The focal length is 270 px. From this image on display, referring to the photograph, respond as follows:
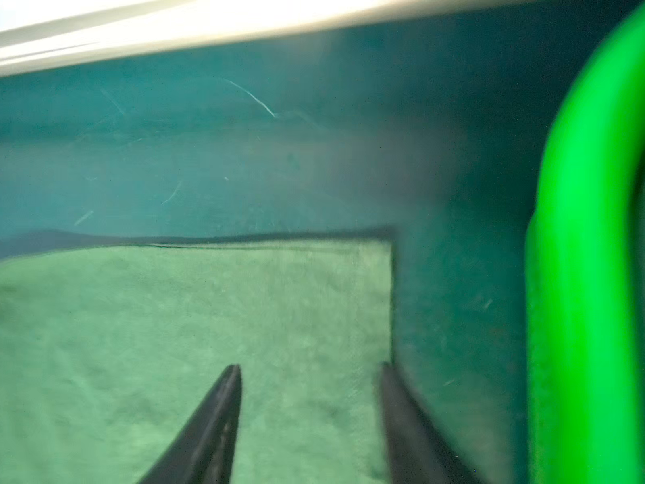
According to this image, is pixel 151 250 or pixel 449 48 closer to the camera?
pixel 449 48

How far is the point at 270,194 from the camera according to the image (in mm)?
176

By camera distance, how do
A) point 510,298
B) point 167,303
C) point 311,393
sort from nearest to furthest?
point 510,298 → point 311,393 → point 167,303

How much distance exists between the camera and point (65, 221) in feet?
0.708

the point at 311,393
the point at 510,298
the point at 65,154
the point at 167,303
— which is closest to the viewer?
the point at 510,298

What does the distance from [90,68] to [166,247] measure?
0.167 m

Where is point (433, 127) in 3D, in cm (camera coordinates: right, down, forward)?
(6.3, -6.1, 15.7)

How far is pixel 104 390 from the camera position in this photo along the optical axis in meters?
0.201

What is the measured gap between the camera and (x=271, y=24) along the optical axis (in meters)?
0.172

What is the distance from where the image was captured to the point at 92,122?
0.211 m

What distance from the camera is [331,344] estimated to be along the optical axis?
168mm

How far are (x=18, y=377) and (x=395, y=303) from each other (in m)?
0.321

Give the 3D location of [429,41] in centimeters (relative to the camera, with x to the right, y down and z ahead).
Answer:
(6.1, -10.8, 15.7)

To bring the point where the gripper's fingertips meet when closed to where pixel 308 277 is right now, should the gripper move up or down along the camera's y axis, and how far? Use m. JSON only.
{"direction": "up", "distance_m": 0.026}

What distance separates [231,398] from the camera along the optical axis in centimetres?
8.3

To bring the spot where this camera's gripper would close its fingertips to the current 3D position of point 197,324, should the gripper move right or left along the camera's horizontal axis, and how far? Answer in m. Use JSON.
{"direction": "left", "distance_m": 0.079}

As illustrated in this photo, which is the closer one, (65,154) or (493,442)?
(493,442)

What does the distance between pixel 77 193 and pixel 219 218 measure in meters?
0.142

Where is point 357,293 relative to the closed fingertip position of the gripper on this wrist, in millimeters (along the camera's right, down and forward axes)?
(29, -18, 69)

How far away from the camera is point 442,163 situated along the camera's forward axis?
156mm

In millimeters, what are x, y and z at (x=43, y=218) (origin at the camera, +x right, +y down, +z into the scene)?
(-250, -19, 222)

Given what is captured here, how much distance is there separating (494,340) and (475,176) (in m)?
0.082

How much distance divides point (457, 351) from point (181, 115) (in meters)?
0.232

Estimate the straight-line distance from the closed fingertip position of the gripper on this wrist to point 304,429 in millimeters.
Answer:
99

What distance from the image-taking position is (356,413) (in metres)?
0.166

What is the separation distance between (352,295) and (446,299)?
51 mm

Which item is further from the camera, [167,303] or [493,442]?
[167,303]
